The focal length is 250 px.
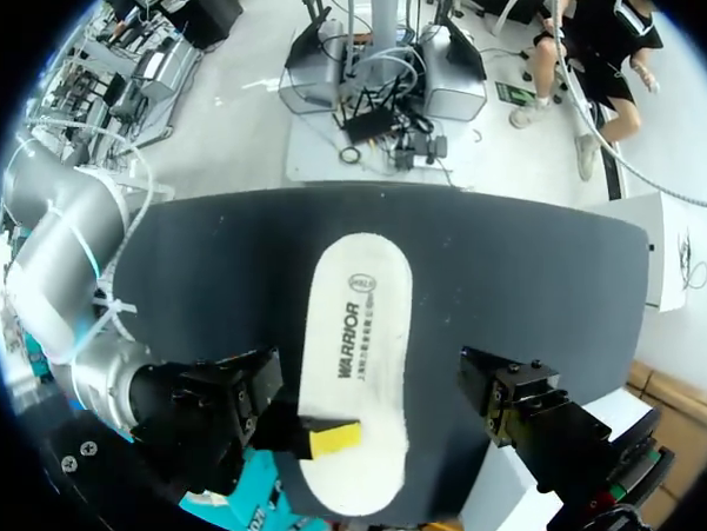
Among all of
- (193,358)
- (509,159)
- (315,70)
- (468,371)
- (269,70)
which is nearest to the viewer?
(468,371)

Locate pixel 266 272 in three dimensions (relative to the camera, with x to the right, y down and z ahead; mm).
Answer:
(-115, 9, 316)

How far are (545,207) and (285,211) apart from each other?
360mm

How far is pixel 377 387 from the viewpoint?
15.5cm

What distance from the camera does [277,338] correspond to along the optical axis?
319mm

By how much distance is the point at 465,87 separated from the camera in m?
0.66

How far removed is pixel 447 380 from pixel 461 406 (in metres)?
0.06

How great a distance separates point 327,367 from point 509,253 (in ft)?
0.88

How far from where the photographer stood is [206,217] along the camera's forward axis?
323 mm

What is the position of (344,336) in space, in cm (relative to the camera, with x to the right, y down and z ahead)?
(-0.6, 4.6, 15.8)

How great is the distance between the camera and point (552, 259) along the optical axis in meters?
0.27

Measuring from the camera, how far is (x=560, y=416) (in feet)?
0.13

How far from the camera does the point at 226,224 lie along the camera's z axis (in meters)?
0.32

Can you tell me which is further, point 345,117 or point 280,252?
point 345,117

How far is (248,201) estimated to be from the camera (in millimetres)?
314

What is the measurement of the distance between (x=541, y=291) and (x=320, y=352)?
310mm

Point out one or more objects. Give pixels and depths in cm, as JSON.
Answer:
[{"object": "insole", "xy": [355, 343], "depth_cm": 15.8}]

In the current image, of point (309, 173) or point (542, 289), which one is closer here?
point (542, 289)
